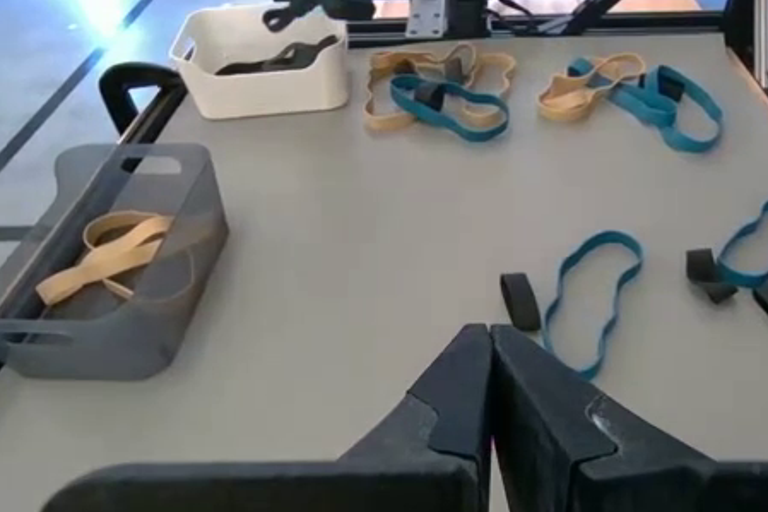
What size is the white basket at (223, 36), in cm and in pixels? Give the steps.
Physical span ≈ 18.7 cm
Opposite edges: (176, 67), (346, 51)
Span in the image = √((346 - 176)² + (67 - 51)²) = 171 px
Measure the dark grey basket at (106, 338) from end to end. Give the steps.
Physical span ≈ 21.6 cm
Opposite edges: (16, 371), (207, 156)
Span in the image = √((207 - 16)² + (371 - 156)²) = 288 px
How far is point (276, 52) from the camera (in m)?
0.735
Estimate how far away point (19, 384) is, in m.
0.406
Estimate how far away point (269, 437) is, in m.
0.369
